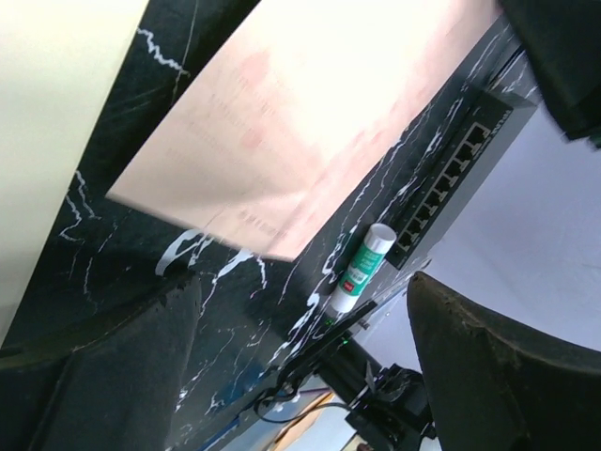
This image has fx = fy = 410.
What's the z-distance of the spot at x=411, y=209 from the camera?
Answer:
Roughly 336 mm.
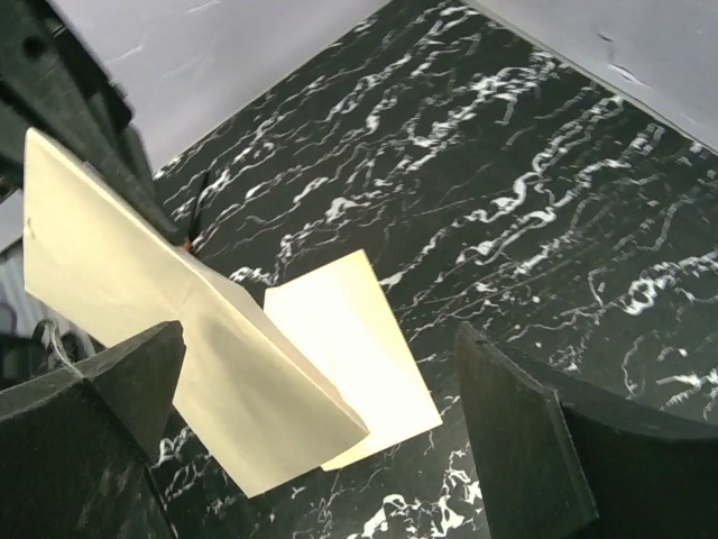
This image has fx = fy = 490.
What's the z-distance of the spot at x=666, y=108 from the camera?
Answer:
Roughly 571 mm.
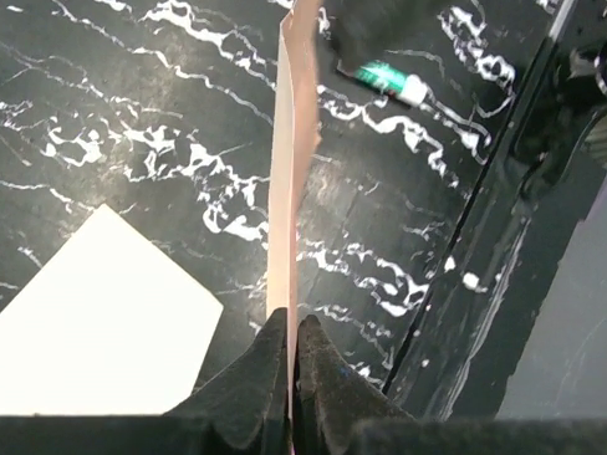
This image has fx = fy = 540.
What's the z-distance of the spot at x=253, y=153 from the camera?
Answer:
Roughly 459 mm.
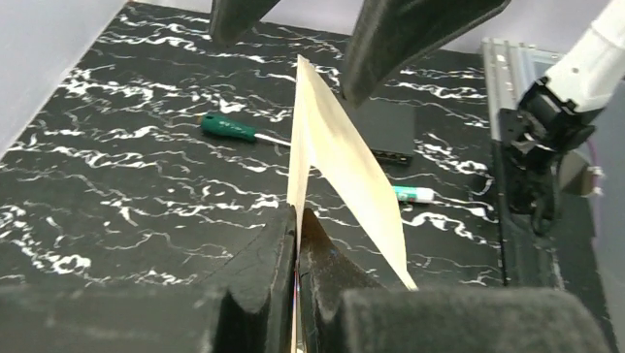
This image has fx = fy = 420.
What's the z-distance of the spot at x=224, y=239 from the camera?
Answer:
Roughly 536 mm.
